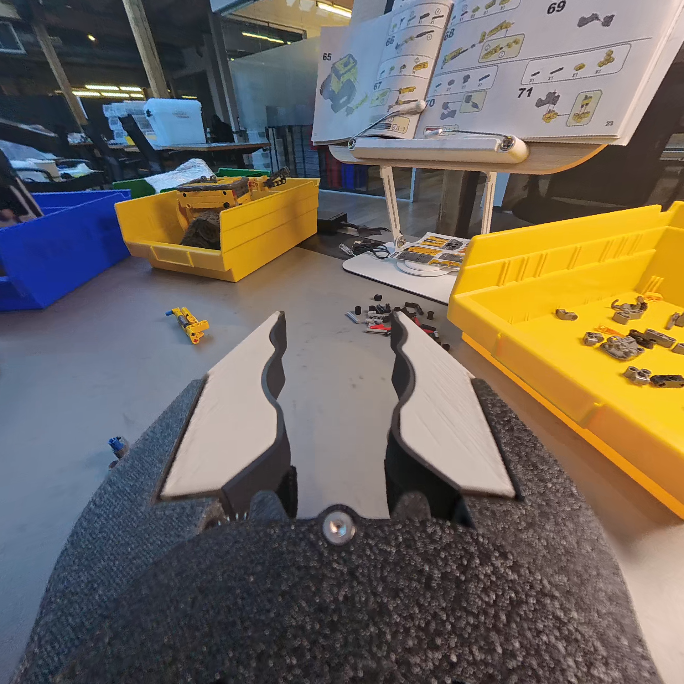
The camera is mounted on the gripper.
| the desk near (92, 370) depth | 28.4 centimeters |
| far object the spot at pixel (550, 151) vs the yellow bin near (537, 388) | the spot at pixel (550, 151) |
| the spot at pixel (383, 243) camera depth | 55.2 centimeters |
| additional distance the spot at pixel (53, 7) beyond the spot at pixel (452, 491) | 445.2 centimeters |
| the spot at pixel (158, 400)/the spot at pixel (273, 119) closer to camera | the spot at pixel (158, 400) |
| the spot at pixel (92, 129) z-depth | 322.0 centimeters |
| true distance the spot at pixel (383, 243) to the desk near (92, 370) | 47.4 centimeters |
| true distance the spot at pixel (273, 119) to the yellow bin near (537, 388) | 604.2 centimeters |
